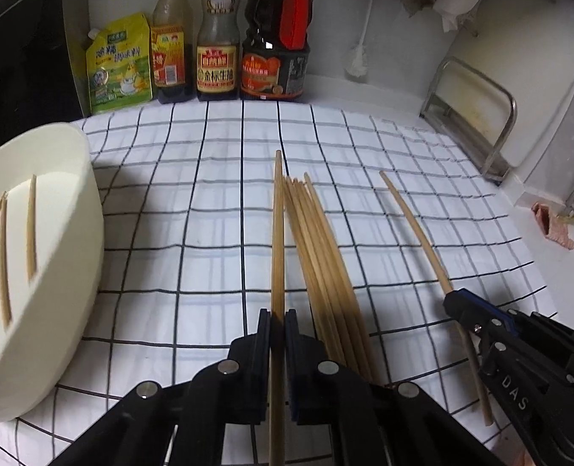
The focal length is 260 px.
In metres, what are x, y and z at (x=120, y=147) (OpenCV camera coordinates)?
(-0.208, -0.113, 0.269)

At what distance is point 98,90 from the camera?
12.49 inches

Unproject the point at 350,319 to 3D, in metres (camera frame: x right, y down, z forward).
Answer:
(0.045, 0.060, 0.170)

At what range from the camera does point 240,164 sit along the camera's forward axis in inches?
10.55

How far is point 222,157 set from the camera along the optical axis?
27.1 cm

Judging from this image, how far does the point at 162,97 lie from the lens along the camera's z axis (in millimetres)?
349

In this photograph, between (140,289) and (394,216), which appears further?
(394,216)

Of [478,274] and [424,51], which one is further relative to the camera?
[424,51]

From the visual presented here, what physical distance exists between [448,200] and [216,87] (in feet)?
1.194

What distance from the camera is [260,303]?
6.84 inches

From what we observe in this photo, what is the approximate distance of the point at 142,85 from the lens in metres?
0.342

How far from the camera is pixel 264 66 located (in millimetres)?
309

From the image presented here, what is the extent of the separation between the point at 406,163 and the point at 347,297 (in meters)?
0.233

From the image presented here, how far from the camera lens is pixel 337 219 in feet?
0.773

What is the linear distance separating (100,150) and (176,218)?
0.185 m

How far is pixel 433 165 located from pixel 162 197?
354 millimetres

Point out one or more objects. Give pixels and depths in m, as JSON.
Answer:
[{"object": "green pouch", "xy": [119, 69], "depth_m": 0.311}, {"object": "metal rack", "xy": [473, 116], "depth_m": 0.343}, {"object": "cream holder", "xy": [66, 273], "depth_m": 0.099}]
